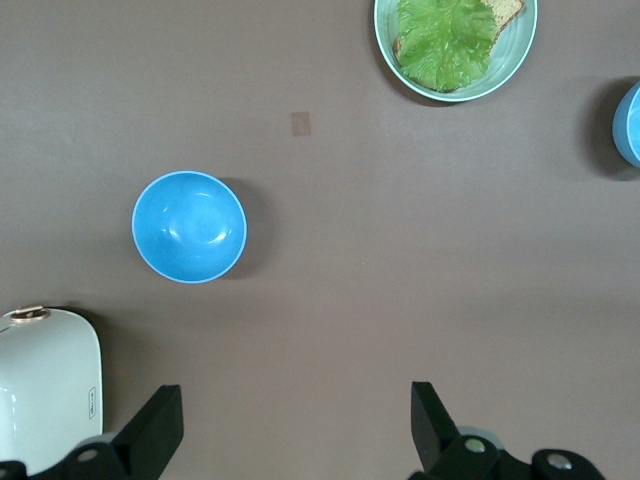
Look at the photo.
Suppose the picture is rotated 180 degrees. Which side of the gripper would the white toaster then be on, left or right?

Right

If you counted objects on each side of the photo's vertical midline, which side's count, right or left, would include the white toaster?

Left

